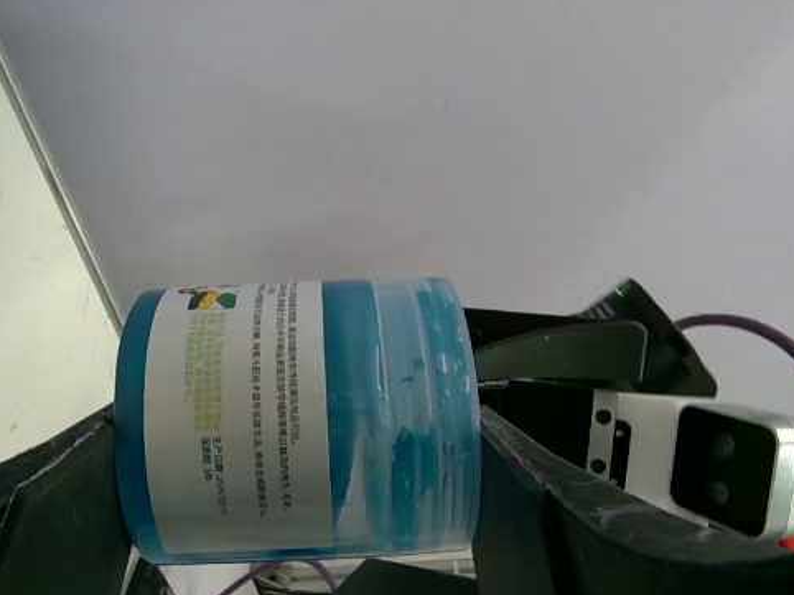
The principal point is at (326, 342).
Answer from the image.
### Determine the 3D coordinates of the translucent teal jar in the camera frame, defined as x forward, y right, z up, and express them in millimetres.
(119, 14, -21)

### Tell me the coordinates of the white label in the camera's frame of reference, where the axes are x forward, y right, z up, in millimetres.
(124, -18, -4)

